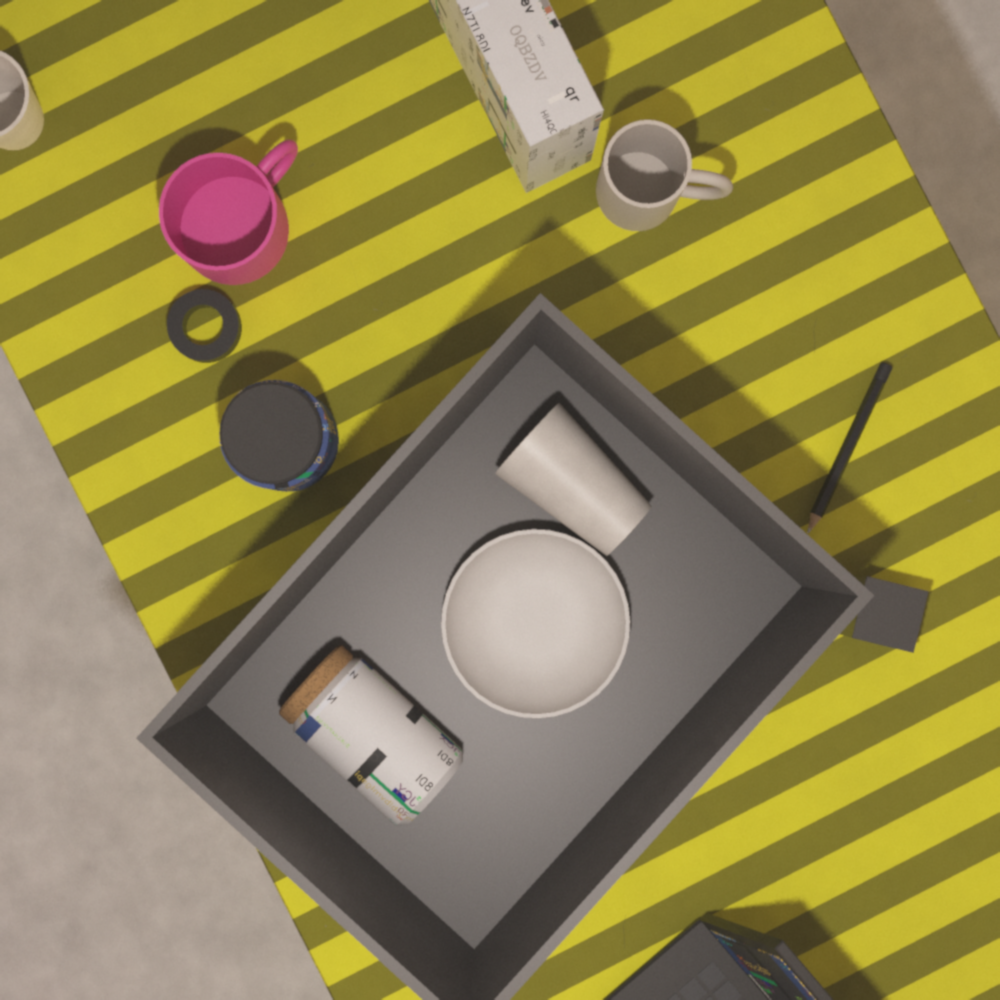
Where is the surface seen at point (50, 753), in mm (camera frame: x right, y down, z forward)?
(-529, 298, 2048)

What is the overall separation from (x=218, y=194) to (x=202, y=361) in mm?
134

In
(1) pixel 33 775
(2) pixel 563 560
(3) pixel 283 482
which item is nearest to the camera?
(3) pixel 283 482

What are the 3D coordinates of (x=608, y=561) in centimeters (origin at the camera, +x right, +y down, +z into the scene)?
(8.6, 4.9, 137.6)

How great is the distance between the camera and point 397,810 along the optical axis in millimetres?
1304

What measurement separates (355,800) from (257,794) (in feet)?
0.46

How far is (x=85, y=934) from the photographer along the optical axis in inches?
80.47

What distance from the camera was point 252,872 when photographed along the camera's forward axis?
204.5 centimetres

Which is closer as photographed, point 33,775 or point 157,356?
point 157,356

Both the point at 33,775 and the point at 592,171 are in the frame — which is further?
the point at 33,775

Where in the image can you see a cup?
[575,481]

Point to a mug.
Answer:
[228, 214]

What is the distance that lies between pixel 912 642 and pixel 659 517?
0.22 meters

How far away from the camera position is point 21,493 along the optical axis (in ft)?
6.74

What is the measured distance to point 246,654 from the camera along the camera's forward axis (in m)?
1.31

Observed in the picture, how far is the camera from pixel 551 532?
133.4 centimetres

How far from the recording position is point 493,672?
1.36 meters

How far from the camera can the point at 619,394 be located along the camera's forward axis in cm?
122.8

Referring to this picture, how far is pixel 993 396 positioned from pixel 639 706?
1.225ft
